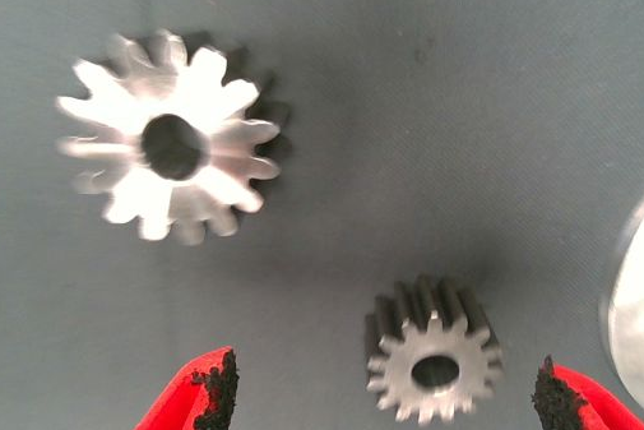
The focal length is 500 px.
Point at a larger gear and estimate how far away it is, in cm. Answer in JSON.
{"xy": [174, 135], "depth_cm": 12.0}
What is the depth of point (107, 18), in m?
0.130
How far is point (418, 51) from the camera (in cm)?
13.7
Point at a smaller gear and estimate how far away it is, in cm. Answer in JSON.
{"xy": [435, 352], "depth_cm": 15.5}
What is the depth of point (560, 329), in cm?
17.9
